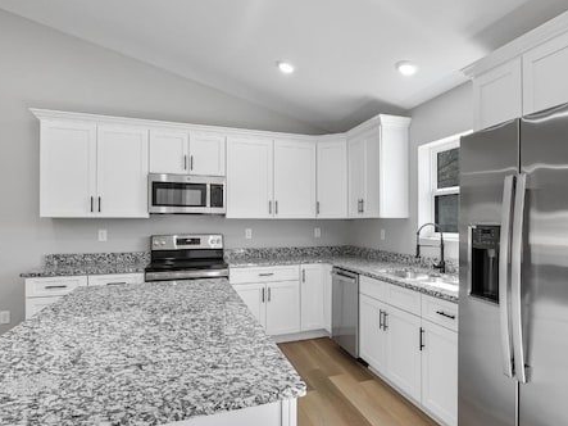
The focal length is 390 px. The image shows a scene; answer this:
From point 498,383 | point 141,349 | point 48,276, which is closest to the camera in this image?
point 141,349

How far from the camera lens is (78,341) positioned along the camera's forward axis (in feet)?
4.22

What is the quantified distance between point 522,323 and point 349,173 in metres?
2.79

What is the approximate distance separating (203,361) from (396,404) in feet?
6.23

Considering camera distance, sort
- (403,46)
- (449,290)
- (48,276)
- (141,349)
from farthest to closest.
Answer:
1. (48,276)
2. (403,46)
3. (449,290)
4. (141,349)

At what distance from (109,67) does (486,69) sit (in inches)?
139

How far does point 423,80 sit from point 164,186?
2453 mm

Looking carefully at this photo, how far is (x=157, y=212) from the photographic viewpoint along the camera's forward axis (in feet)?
12.2

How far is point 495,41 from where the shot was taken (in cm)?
215

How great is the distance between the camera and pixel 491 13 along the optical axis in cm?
192

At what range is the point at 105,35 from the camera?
3.72 metres

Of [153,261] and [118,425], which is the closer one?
[118,425]

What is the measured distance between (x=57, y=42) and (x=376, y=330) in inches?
154

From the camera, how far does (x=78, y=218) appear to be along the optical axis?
3.94 meters

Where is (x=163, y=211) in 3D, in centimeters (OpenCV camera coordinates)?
(-108, -2, 373)

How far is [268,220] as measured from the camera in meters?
4.43

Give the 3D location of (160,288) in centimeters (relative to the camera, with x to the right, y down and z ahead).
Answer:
(-63, 39, 213)

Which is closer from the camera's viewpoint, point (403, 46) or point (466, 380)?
point (466, 380)

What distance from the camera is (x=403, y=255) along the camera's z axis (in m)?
3.52

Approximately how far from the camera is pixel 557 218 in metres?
1.25

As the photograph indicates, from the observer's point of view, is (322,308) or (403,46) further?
(322,308)

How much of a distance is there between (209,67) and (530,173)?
320 cm

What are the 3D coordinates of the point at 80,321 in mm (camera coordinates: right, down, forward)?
(-732, 395, 1516)
